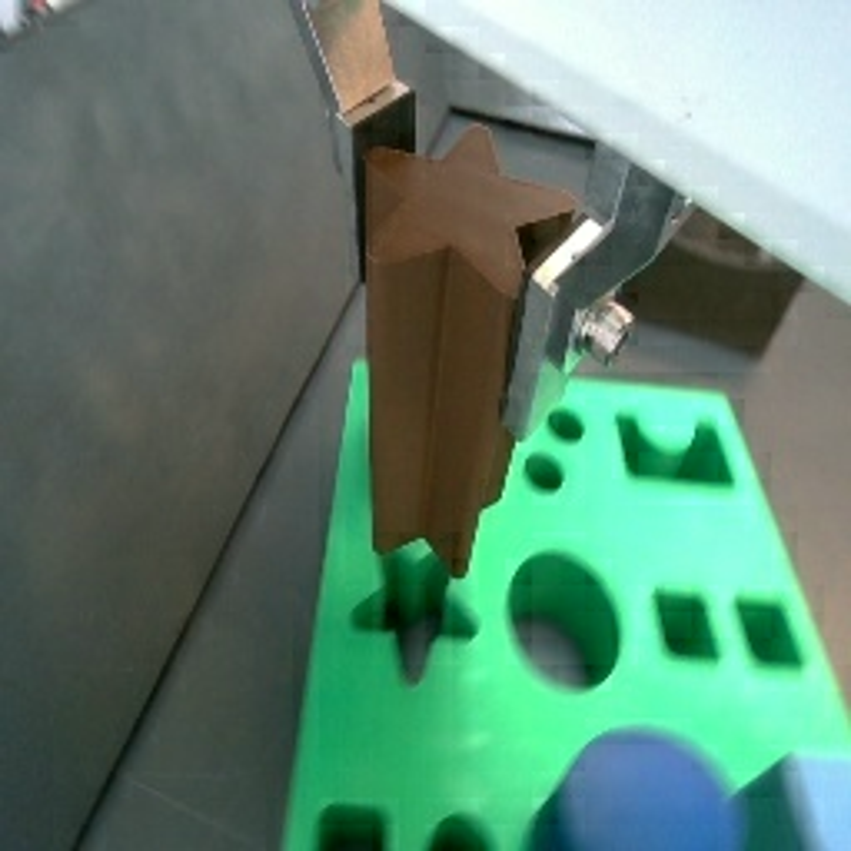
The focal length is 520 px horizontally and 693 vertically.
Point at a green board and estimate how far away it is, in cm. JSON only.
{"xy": [633, 566], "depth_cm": 25.3}
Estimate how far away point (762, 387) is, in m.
0.401
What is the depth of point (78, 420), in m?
0.252
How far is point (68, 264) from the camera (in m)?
0.262
